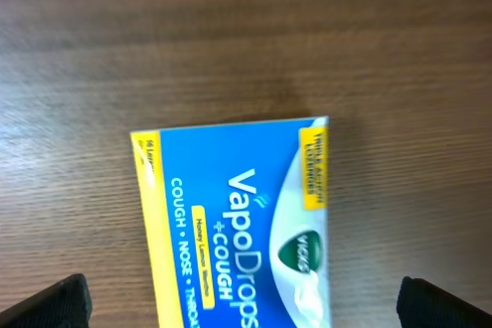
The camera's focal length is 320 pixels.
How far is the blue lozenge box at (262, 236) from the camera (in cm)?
13.6
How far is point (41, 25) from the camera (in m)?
0.153
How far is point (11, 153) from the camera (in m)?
0.164
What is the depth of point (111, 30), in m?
0.153
